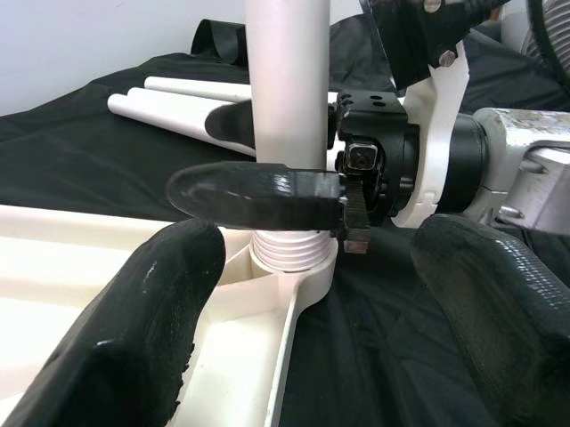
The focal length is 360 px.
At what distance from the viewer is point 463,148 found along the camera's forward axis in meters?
0.161

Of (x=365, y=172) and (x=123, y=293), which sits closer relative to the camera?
(x=123, y=293)

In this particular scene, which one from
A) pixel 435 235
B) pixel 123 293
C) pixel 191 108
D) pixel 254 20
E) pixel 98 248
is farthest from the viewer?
pixel 191 108

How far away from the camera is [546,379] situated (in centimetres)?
5.7

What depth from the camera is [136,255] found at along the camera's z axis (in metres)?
0.072

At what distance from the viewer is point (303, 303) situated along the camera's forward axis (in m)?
0.214

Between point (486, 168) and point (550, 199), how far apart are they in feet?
0.097

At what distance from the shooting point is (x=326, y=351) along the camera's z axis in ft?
0.683

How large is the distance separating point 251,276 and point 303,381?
6.4cm

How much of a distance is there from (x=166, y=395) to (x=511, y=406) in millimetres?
62

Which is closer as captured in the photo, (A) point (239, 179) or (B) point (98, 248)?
(A) point (239, 179)

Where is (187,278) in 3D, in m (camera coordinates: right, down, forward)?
(-0.021, 0.014, 0.076)

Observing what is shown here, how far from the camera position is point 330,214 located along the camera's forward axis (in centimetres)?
14.7

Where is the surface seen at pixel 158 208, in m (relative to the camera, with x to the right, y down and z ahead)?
(-0.114, -0.004, 0.315)

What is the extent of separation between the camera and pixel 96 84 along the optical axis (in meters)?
0.557

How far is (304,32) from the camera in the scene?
138 mm

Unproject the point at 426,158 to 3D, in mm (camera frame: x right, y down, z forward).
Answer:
(58, -23, 152)

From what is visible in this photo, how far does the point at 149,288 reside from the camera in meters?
0.064

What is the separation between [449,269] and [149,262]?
0.218ft

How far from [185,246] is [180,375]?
1.04 inches

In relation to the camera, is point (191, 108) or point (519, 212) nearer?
point (519, 212)

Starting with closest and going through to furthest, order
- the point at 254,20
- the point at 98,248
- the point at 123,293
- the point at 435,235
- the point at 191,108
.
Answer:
the point at 123,293 → the point at 435,235 → the point at 254,20 → the point at 98,248 → the point at 191,108
